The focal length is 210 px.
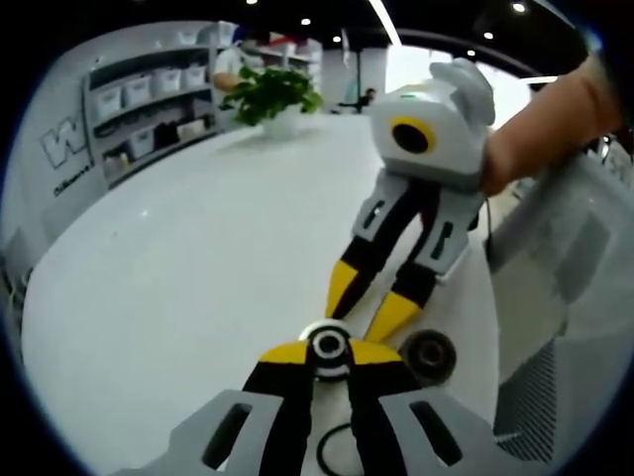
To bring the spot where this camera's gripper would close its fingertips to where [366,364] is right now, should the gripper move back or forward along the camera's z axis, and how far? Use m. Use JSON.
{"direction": "back", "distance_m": 0.034}

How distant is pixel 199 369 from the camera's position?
0.386ft

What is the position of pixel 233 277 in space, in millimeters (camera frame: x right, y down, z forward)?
(-90, 33, 192)

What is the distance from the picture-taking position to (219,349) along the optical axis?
0.133m

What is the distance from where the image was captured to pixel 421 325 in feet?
0.486

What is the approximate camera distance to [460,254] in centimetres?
11.0

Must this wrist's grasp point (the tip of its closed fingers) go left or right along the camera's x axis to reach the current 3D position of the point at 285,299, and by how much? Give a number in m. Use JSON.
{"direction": "left", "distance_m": 0.037}

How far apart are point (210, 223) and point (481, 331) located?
0.345 meters

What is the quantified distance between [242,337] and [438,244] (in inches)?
6.14

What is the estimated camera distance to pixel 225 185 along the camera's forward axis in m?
0.373

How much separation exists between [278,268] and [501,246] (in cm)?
27.2

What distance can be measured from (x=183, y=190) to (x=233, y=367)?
40.7cm

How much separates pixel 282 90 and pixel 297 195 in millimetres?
505

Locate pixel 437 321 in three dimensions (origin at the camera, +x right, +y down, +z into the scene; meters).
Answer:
(0.094, 0.065, 0.149)

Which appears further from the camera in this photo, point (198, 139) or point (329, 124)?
point (198, 139)

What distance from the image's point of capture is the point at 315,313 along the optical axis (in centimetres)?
16.2

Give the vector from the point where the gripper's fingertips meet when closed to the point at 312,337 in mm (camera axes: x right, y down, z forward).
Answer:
(-11, 1, 9)

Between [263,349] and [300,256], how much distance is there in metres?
0.104

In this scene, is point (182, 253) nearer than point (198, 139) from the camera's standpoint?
Yes

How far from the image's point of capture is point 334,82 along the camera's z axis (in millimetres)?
3844

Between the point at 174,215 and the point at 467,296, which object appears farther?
the point at 174,215

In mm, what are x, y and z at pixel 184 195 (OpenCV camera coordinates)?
(-287, -98, 356)

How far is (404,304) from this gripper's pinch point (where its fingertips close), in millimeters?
51

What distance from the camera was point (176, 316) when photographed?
5.96 inches

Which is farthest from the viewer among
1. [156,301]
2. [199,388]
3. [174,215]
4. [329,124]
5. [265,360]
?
[329,124]

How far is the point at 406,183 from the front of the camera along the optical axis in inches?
5.74

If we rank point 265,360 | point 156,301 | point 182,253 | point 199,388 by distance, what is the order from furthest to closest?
point 182,253, point 156,301, point 199,388, point 265,360
